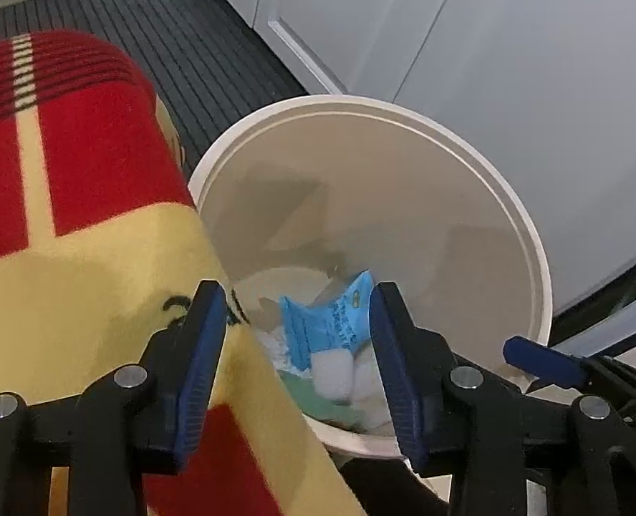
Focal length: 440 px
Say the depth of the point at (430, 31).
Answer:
0.573 metres
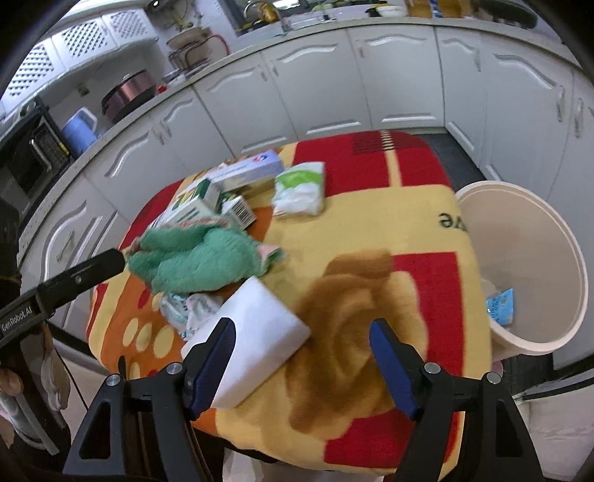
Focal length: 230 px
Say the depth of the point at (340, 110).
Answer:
1.059 metres
